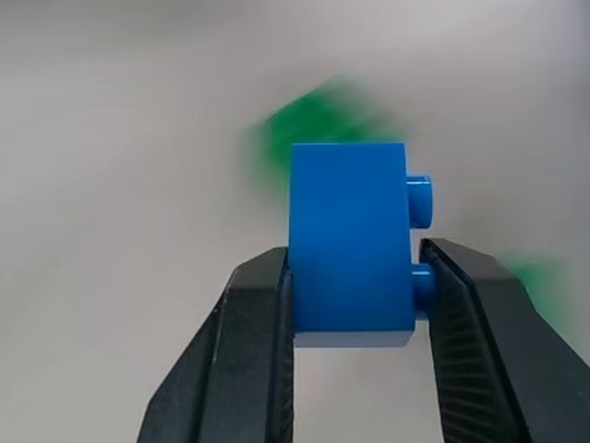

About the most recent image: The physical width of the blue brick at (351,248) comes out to 1.9 centimeters.
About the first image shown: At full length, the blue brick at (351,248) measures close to 3.4 centimeters.
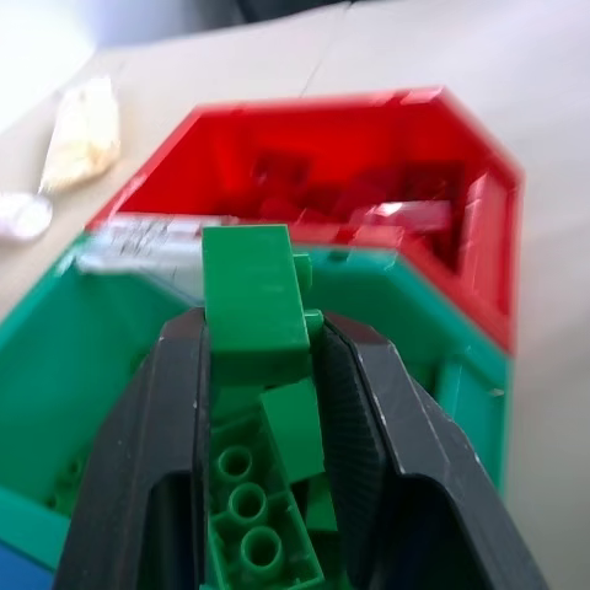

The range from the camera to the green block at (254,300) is 9.4 centimeters.
